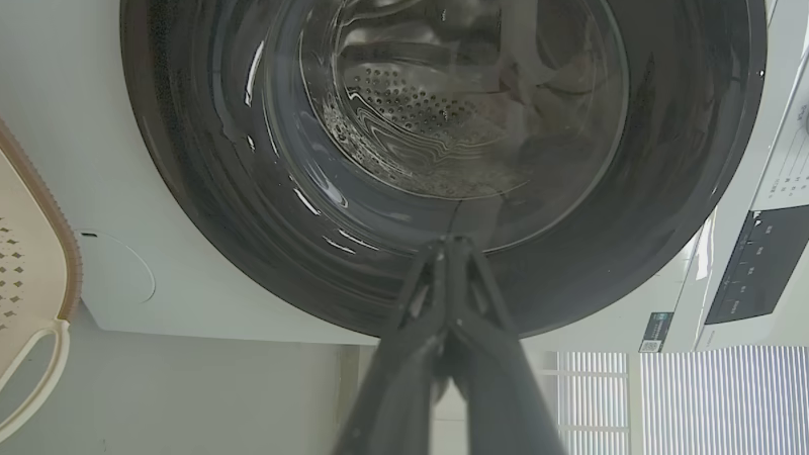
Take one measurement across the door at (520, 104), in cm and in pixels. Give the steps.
Physical size ~ 50.0 cm
Endpoints: (131, 104), (757, 104)
Size in the image = 757 - 131 = 626 px
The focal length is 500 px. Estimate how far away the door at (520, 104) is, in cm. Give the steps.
Distance from the camera = focal length * physical size / size in the image = 500 * 50.0 / 626 = 39.9 cm
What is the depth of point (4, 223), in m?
0.42
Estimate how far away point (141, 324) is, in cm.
61.5
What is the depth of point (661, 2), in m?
0.35
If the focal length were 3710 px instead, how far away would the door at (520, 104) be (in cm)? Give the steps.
Distance from the camera = focal length * physical size / size in the image = 3710 * 50.0 / 626 = 296.3 cm
